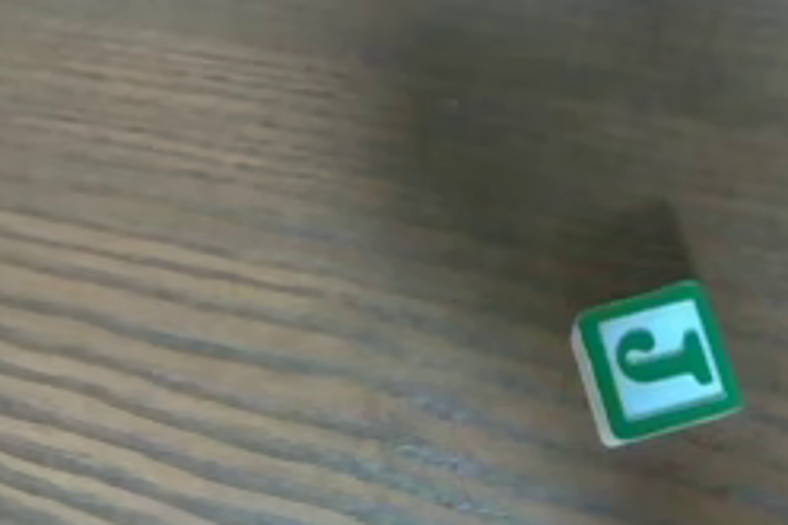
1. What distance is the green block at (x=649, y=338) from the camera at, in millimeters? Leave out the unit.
234
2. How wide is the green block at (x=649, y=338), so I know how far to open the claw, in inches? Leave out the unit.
1.3
